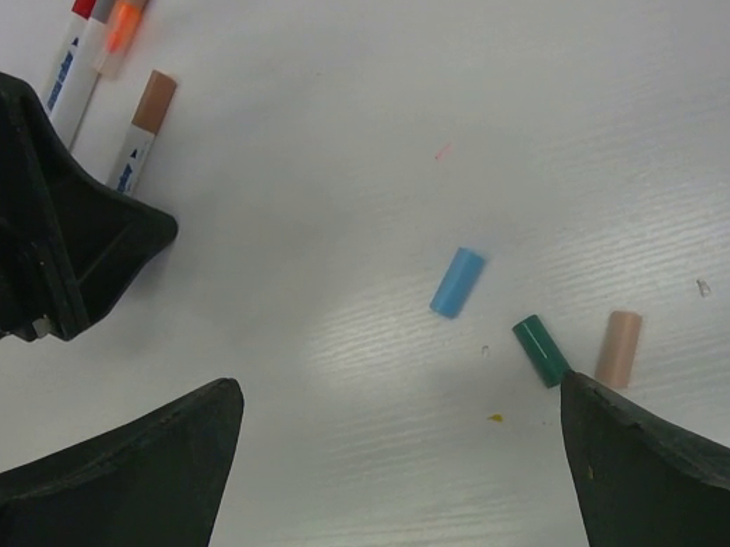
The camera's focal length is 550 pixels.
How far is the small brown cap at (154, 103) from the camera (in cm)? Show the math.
Actual size ~ 3.0 cm
Edge pixels: (144, 128), (166, 75)
Apparent size = sqrt((166 - 144)**2 + (128 - 75)**2) = 57 px
Distance from the camera = focal length * actual size / apparent size = 550 * 3.0 / 57 = 28.9 cm
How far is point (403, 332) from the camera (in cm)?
25.1
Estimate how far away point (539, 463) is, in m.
0.234
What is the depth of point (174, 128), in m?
0.287
